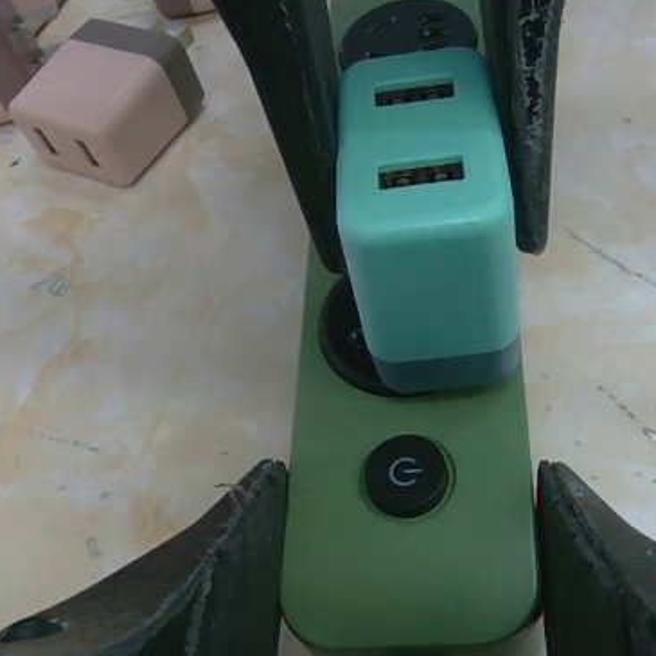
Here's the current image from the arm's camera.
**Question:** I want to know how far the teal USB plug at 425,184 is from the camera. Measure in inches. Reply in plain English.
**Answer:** The range from the camera to the teal USB plug at 425,184 is 4.5in.

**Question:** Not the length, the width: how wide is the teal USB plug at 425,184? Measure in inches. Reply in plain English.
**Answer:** Edge to edge, the teal USB plug at 425,184 spans 1.0in.

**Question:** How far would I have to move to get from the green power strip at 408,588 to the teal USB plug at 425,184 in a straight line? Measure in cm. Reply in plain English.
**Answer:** A string stretched from the green power strip at 408,588 to the teal USB plug at 425,184 would measure 6.5cm.

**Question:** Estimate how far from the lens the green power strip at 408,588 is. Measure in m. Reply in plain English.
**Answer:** The range from the camera to the green power strip at 408,588 is 0.129m.

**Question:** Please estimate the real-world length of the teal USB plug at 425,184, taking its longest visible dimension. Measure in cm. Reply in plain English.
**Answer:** The span of the teal USB plug at 425,184 along its longest direction is 5.6cm.

